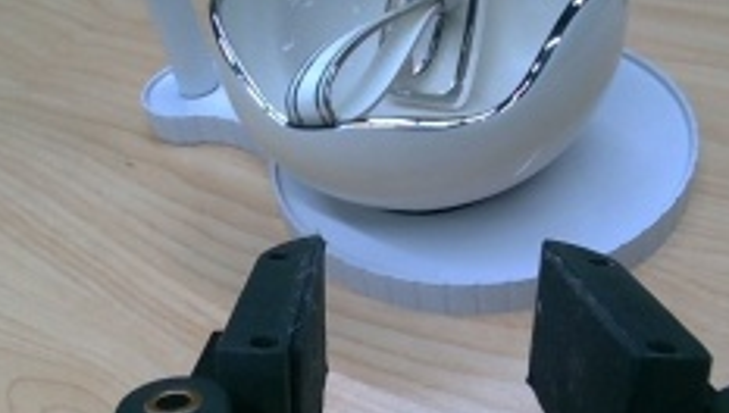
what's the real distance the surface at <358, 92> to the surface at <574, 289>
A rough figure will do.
13 centimeters.

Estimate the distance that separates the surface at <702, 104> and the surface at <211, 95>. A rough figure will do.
22 centimeters.

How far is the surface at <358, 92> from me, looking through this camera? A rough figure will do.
21 centimeters.

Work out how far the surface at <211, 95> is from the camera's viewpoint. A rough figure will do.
34 centimeters.

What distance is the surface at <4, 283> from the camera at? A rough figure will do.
28 centimeters.

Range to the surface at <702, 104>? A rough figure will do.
29 centimeters.

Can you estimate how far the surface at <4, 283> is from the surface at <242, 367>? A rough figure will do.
25 centimeters.

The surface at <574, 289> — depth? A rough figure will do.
9 centimeters.

